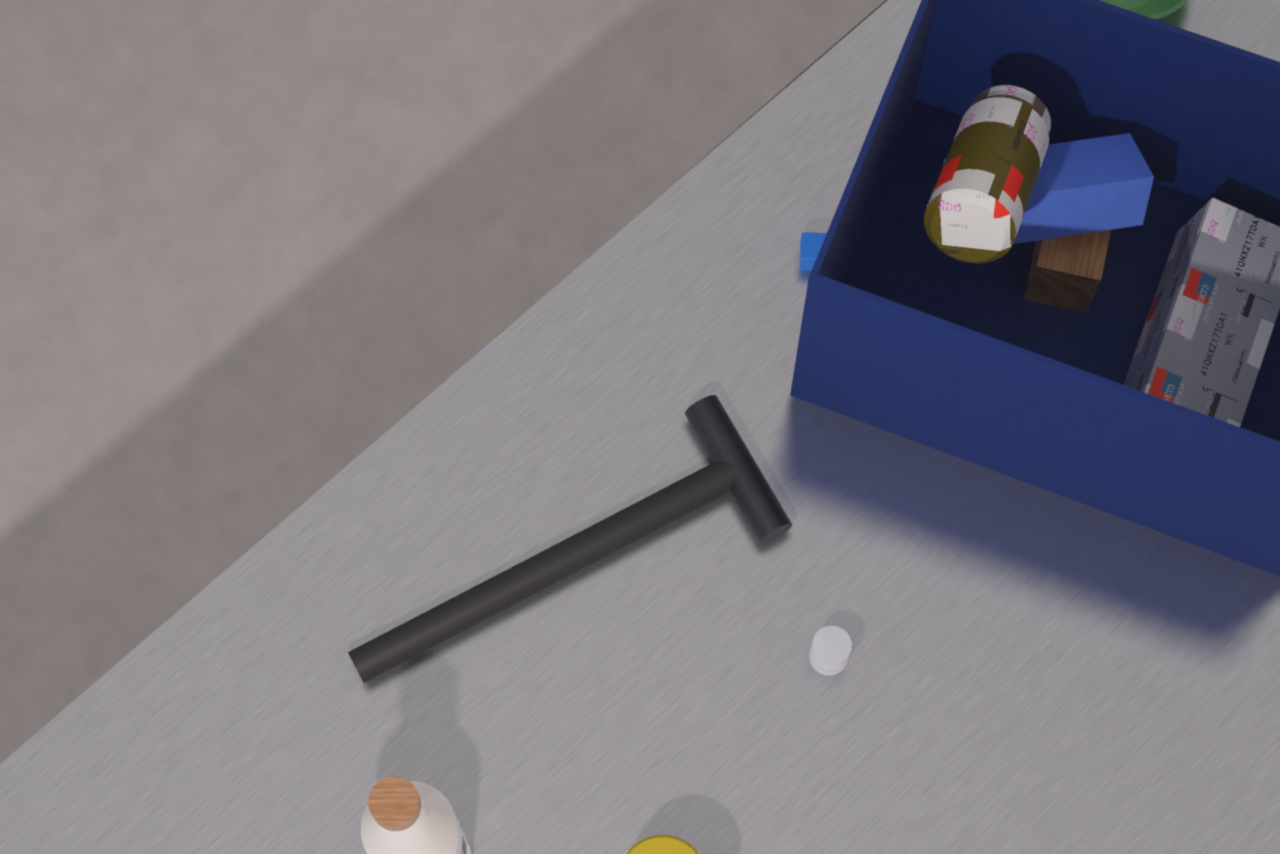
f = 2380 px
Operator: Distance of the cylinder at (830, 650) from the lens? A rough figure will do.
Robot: 1.6 metres
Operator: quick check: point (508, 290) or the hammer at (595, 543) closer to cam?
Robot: the hammer at (595, 543)
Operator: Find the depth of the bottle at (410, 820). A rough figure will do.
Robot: 1.4 metres
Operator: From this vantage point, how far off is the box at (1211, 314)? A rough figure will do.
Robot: 1.7 metres
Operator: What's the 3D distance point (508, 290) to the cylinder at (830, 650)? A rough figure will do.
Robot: 0.9 metres
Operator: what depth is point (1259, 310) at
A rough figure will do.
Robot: 1.7 metres
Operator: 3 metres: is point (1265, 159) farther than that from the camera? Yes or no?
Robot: no
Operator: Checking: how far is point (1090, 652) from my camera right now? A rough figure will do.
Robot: 1.7 metres
